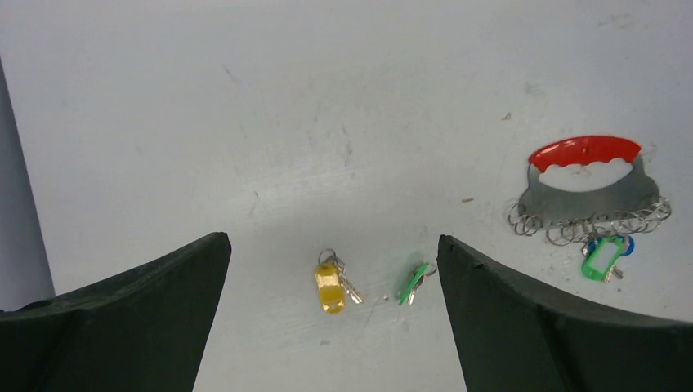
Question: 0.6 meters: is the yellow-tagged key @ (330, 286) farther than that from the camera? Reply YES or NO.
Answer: NO

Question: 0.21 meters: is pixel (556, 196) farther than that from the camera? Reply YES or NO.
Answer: YES

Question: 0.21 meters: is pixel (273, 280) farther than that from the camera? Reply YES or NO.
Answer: YES

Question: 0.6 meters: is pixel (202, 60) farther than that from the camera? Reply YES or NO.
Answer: NO

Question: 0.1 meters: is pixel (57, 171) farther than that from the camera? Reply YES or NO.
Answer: YES

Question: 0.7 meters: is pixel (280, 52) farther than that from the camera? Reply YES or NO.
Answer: NO

